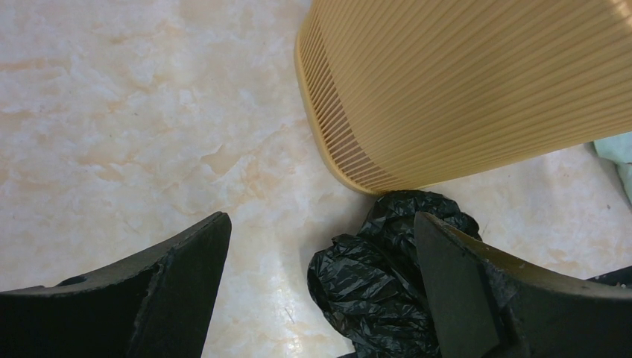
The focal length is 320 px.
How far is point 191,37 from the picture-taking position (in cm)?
35.8

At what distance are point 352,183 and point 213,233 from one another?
0.806ft

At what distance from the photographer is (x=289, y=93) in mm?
374

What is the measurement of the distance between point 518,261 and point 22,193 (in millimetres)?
422

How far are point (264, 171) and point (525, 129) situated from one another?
0.869ft

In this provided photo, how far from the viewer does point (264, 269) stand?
354mm

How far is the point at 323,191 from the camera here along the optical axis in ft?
1.221

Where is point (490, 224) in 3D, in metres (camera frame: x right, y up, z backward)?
(0.214, -0.057, -0.406)

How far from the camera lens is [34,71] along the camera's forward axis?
328 millimetres

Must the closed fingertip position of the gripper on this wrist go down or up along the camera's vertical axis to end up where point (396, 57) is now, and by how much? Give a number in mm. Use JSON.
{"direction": "up", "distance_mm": 92}

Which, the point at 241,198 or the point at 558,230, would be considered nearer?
the point at 241,198

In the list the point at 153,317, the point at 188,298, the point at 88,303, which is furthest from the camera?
the point at 188,298

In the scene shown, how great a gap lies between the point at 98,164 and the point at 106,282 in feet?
1.055

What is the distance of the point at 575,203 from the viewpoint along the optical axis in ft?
1.414

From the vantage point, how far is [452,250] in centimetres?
10.7

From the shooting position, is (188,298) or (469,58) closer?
(188,298)

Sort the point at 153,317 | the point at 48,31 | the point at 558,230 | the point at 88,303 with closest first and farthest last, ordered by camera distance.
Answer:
the point at 88,303, the point at 153,317, the point at 48,31, the point at 558,230

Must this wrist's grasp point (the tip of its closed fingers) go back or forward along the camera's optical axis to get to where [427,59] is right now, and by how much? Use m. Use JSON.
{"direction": "forward", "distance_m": 0.023}

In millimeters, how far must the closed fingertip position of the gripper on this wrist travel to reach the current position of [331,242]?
227

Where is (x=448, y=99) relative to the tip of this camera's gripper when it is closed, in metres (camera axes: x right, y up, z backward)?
(0.069, 0.062, -0.024)

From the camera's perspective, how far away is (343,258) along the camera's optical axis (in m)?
0.321

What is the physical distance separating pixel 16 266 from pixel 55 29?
245 mm

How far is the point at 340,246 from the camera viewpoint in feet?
1.037

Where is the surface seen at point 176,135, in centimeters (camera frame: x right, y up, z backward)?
(-15.7, 4.7, -34.8)

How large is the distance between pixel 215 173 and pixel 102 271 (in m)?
0.277

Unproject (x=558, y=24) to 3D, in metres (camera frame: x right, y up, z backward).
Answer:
(0.082, 0.054, -0.110)

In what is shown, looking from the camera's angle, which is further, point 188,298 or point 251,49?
point 251,49
